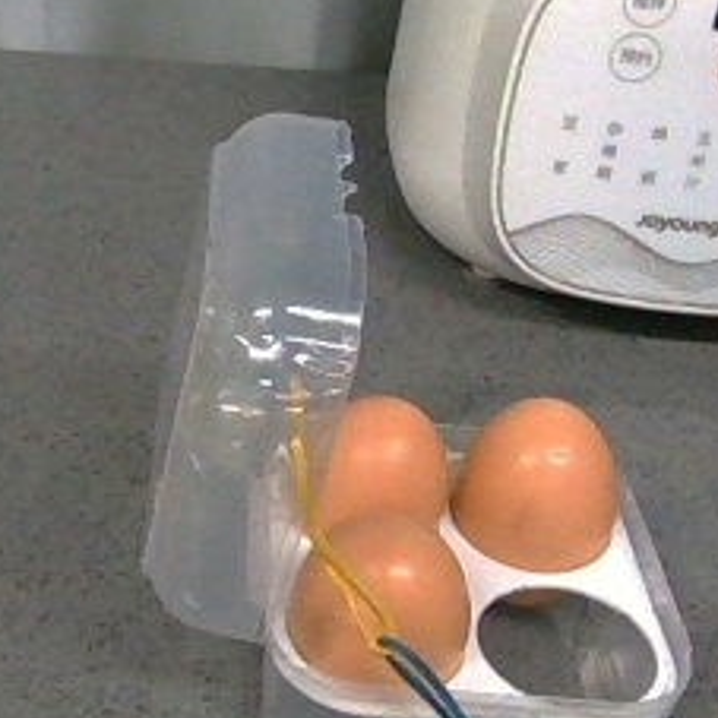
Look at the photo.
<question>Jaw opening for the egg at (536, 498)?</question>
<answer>0.039 m</answer>
